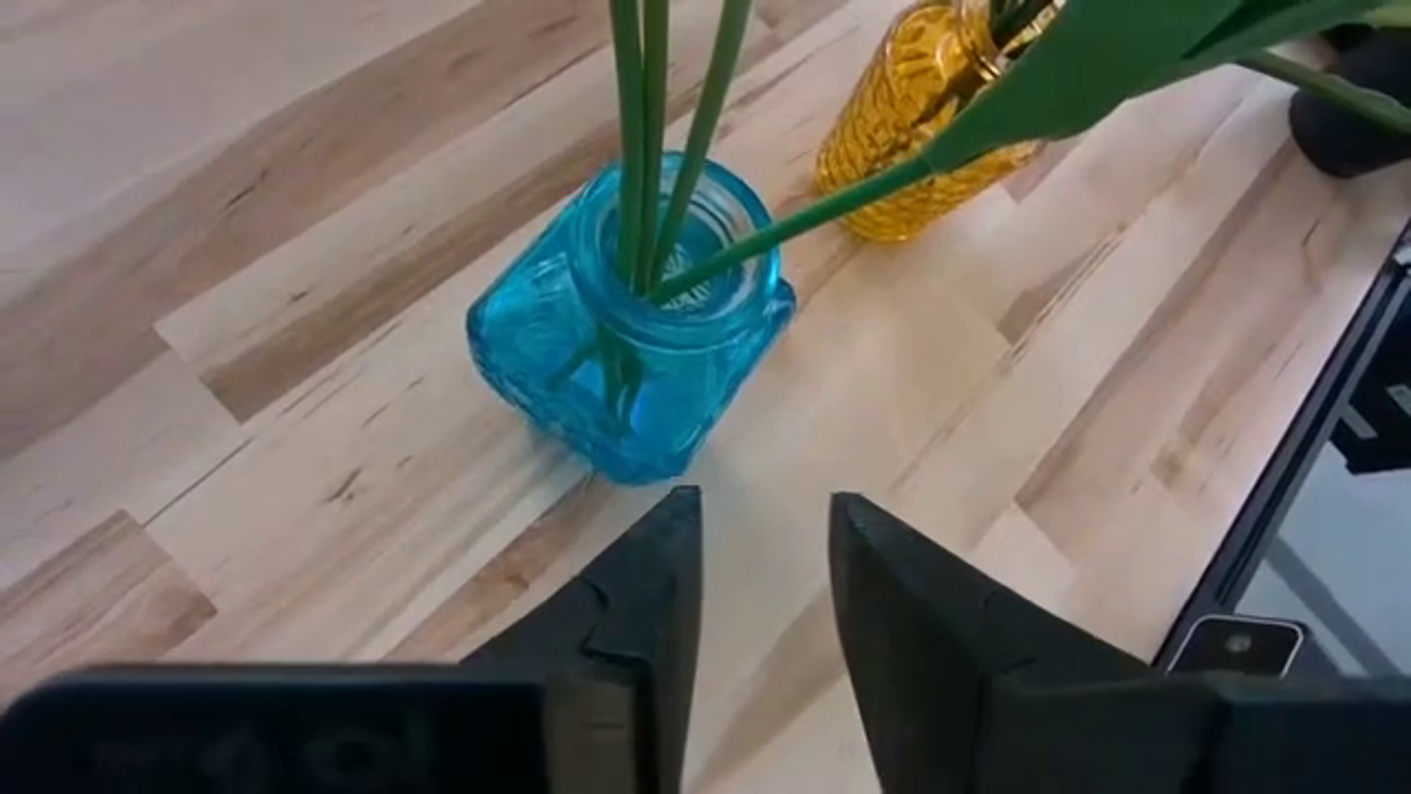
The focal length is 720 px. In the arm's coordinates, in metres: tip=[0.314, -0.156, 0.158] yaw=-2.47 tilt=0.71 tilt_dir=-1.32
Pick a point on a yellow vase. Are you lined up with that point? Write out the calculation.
Yellow vase: pixel (938, 62)
Where the gripper would land if lowered straight down: (590, 578)
Offset right in the image ≈ 0.098 m
Offset up in the image ≈ 0.175 m
Image right, in the arm's axes = (cos(yaw), sin(yaw)) = (cos(-2.47), sin(-2.47)) = (-0.783, -0.622)
Image up, in the arm's axes = (-sin(yaw), cos(yaw)) = (0.622, -0.783)
Move = offset right * image right + offset up * image up = 0.098 * (-0.783, -0.622) + 0.175 * (0.622, -0.783) = (0.032, -0.198) m
Target = tip + move = (0.314, -0.156) + (0.032, -0.198) = (0.346, -0.354) m
Length of the move = sqrt(0.032^2 + (-0.198)^2) = 0.201 m
Lined up (within 0.02 m)? 0.201 >= 0.02, so no
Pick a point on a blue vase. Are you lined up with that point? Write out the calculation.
Blue vase: pixel (569, 338)
Where the gripper would land if lowered straight down: (590, 578)
Offset right in the image ≈ -0.024 m
Offset up in the image ≈ 0.053 m
Image right, in the arm's axes = (cos(yaw), sin(yaw)) = (cos(-2.47), sin(-2.47)) = (-0.783, -0.622)
Image up, in the arm's axes = (-sin(yaw), cos(yaw)) = (0.622, -0.783)
Move = offset right * image right + offset up * image up = -0.024 * (-0.783, -0.622) + 0.053 * (0.622, -0.783) = (0.052, -0.027) m
Target = tip + move = (0.314, -0.156) + (0.052, -0.027) = (0.366, -0.183) m
Length of the move = sqrt(0.052^2 + (-0.027)^2) = 0.059 m
Lined up (within 0.02 m)? 0.059 >= 0.02, so no
